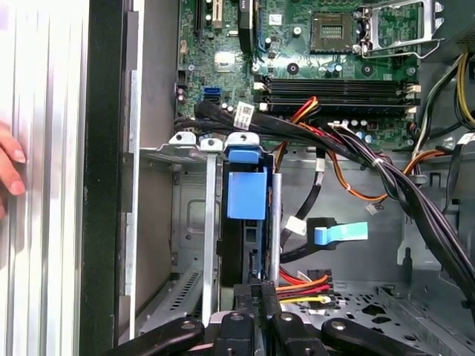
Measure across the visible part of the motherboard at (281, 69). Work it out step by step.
Real size ≈ 24.4 cm
Edges: (178, 64), (417, 76)
Size in pixels = √((417 - 178)² + (76 - 64)²) = 239 px
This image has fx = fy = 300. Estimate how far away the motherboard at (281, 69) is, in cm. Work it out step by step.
Distance from the camera = focal length × real size / size in pixels = 300 × 24.4 / 239 = 30.6 cm
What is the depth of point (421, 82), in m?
0.302
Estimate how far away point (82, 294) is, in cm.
15.1
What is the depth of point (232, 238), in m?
0.169
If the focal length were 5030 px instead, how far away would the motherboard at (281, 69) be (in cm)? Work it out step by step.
Distance from the camera = focal length × real size / size in pixels = 5030 × 24.4 / 239 = 513.5 cm
